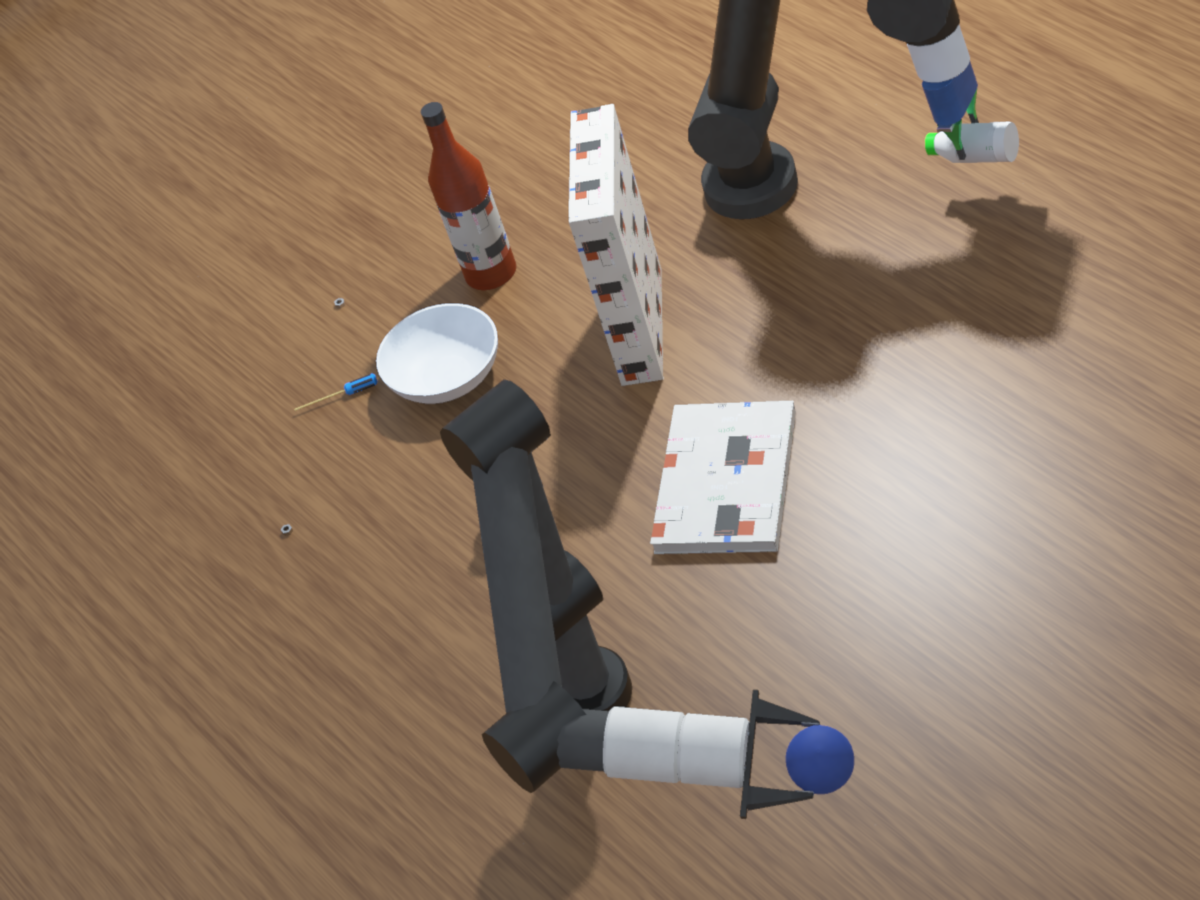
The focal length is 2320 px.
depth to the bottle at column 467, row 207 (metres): 3.13
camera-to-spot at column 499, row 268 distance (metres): 3.23
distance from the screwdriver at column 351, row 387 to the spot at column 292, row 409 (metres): 0.09
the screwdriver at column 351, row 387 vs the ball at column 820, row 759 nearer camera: ball
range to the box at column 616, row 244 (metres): 2.87
